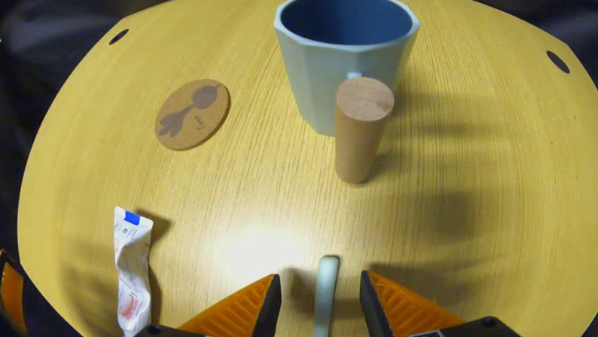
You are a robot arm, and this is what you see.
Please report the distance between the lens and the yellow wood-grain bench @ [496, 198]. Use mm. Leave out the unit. 144
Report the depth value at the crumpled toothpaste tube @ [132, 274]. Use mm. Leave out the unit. 145
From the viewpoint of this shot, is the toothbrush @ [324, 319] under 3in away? Nope.
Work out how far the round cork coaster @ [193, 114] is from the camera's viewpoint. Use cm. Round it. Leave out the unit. 21
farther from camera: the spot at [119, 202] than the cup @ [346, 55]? Yep.
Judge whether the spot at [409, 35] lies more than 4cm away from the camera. Yep.
